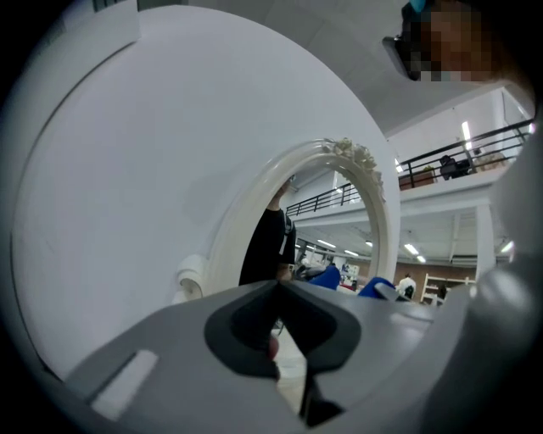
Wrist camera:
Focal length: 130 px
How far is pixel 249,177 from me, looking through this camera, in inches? Roughly 8.7 inches.
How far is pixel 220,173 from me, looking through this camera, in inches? Roughly 8.0 inches.
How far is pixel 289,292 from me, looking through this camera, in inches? Roughly 3.6 inches.
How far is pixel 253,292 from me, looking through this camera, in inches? Roughly 3.3 inches.
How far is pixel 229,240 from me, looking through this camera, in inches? Roughly 6.9 inches.
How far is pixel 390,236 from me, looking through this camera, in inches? Roughly 13.9 inches.
